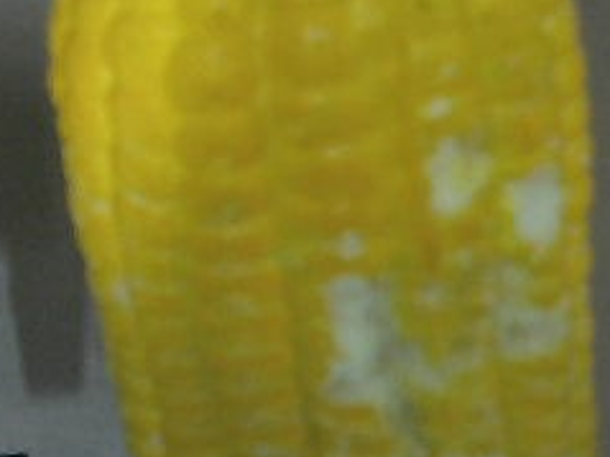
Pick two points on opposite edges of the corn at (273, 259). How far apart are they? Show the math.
Actual span ≈ 4.6 cm
Opposite edges: (89, 261), (587, 256)
Apparent span = √((587 - 89)² + (261 - 256)²) = 498 px
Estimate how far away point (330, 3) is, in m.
0.10
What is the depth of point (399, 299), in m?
0.10
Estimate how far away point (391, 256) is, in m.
0.10
